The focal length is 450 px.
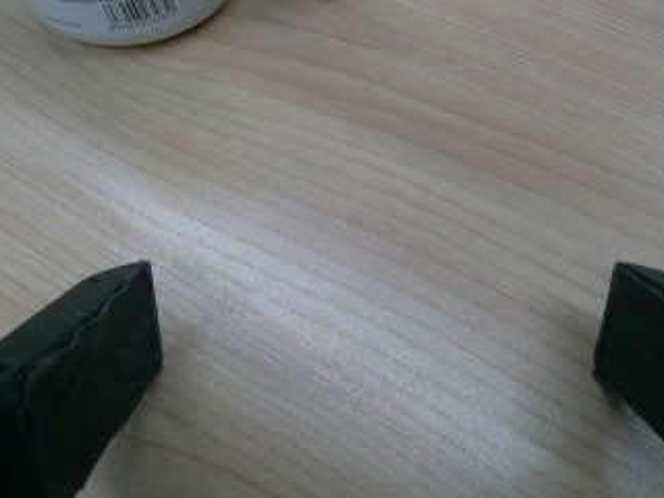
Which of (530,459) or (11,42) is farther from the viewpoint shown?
(11,42)

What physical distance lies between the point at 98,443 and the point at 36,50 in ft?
0.414

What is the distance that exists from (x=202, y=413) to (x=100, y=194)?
0.061 m

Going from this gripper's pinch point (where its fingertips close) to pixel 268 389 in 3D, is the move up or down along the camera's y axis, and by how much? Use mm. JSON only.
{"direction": "down", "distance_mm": 20}

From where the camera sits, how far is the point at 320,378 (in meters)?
0.091

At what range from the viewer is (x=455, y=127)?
0.121 metres

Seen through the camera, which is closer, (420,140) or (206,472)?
(206,472)

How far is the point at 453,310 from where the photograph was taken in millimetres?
98

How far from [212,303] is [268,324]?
0.044 ft

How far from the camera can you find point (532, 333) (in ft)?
0.312

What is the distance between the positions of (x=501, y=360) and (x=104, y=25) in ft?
0.441

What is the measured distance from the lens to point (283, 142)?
119 millimetres

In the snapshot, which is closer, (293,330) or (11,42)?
(293,330)

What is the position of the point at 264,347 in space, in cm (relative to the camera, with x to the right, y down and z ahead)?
(-1.4, 2.1, 9.5)

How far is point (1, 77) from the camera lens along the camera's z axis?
131mm

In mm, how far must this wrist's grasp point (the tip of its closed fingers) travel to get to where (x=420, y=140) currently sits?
40

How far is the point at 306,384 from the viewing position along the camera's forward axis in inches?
3.58

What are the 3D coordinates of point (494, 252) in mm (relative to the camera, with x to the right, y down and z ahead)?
(38, 1, 104)

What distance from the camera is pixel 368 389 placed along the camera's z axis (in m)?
0.090

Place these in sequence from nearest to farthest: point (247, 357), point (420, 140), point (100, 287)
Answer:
point (100, 287)
point (247, 357)
point (420, 140)

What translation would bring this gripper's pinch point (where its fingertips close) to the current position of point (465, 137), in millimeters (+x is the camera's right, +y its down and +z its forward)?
(25, -38, 7)

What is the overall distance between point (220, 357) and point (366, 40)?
0.102m

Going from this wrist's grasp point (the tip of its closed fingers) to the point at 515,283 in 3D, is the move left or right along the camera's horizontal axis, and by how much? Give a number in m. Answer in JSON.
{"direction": "right", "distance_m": 0.031}

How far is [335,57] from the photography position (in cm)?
13.4

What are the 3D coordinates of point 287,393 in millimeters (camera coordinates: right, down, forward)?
(-9, 29, 90)

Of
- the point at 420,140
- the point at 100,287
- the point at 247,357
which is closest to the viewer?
the point at 100,287

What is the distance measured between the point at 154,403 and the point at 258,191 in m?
0.053
